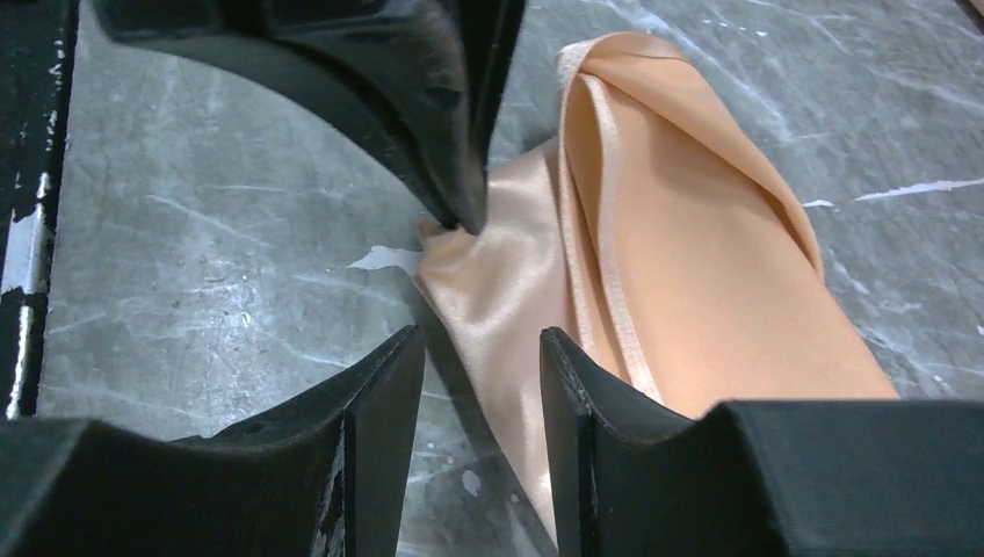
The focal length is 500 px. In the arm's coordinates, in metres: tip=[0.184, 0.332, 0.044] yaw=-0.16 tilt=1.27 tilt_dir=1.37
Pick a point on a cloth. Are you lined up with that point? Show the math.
Cloth: at (644, 248)
Going straight down, the gripper lands at: (476, 358)
Offset right in the image ≈ 0.066 m
Offset up in the image ≈ 0.046 m
Image right, in the arm's axes = (cos(yaw), sin(yaw)) = (cos(-0.16), sin(-0.16)) = (0.987, -0.159)
Image up, in the arm's axes = (-sin(yaw), cos(yaw)) = (0.159, 0.987)
Move = offset right × image right + offset up × image up = 0.066 × (0.987, -0.159) + 0.046 × (0.159, 0.987) = (0.072, 0.035) m
New position = tip + move = (0.184, 0.332) + (0.072, 0.035) = (0.256, 0.367) m
Length of the move = √(0.072² + 0.035²) = 0.080 m
Lined up (within 0.02 m)? 0.080 ≥ 0.02, so no
